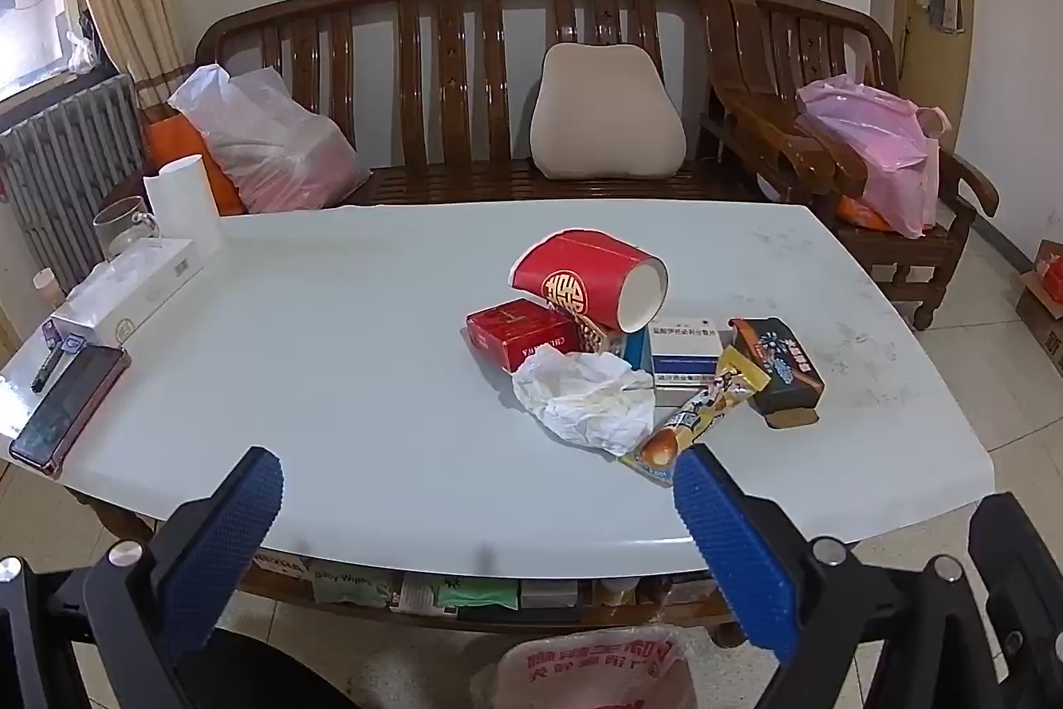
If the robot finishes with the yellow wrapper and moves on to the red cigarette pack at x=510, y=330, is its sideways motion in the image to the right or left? Left.
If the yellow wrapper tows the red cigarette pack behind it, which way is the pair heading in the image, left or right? Right.
